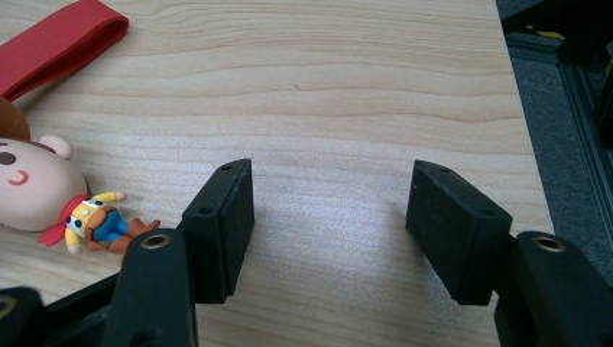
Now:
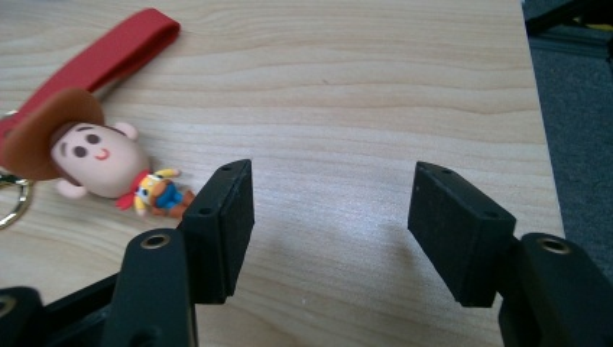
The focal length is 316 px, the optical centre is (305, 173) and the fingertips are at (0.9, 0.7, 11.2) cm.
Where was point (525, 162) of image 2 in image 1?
[514, 175]
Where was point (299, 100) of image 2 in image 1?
[268, 107]
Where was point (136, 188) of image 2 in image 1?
[67, 218]
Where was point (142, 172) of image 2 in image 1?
[75, 198]
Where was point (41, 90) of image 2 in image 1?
out of view
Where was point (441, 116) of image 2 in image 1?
[424, 125]
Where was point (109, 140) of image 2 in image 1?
[31, 159]
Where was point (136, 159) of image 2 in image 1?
[68, 182]
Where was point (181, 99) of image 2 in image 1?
[129, 106]
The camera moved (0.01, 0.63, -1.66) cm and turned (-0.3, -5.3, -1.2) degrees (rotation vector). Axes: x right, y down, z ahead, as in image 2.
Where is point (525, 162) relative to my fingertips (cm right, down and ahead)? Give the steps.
Same point in image 1: (514, 175)
Lens distortion: small
Corrected for the turn = (514, 175) rotated by (0.3, 5.3, 1.2) degrees = (559, 178)
Disparity in x = 559 − 525 = 34 px
Pixels from centre = 559 − 305 = 254 px
Depth = (focal length × move right − pixels from centre × move ahead) ÷ disparity = (316 × 0.01 − 254 × (-1.66)) ÷ 34 = (3.16 − (-421.64)) ÷ 34 = 424.8 ÷ 34 = 12.5 cm
Right of the camera = (x − centre x) × depth ÷ focal length = (525 − 305) × 12.5 ÷ 316 = 8.7 cm
Down from the camera = (y − centre y) × depth ÷ focal length = (162 − 173) × 12.5 ÷ 316 = -0.4 cm
From the fingertips = (right, down, depth) − fingertips = (8.7, -0.4, 12.5) − (0.9, 0.7, 11.2) = (7.8, -1.1, 1.3) cm
Between the fingers? no
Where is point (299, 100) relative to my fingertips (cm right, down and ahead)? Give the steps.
Same point in image 1: (268, 107)
Lens distortion: small
Corrected for the turn = (268, 107) rotated by (0.3, 5.3, 1.2) degrees = (299, 105)
Disparity in y = 105 − 100 = 5 px, too small to triangulate
Depth by eye ≈ 15.1 cm
Right of the camera = (x − centre x) × depth ÷ focal length = (299 − 305) × 15.1 ÷ 316 = -0.3 cm
Down from the camera = (y − centre y) × depth ÷ focal length = (100 − 173) × 15.1 ÷ 316 = -3.5 cm
From the fingertips = (right, down, depth) − fingertips = (-0.3, -3.5, 15.1) − (0.9, 0.7, 11.2) = (-1.2, -4.2, 3.9) cm
Between the fingers? no
